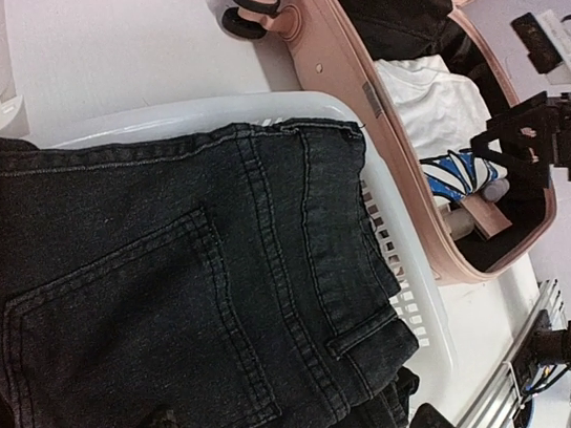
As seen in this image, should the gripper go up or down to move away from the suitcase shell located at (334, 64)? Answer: down
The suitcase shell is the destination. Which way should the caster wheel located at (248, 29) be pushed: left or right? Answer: right
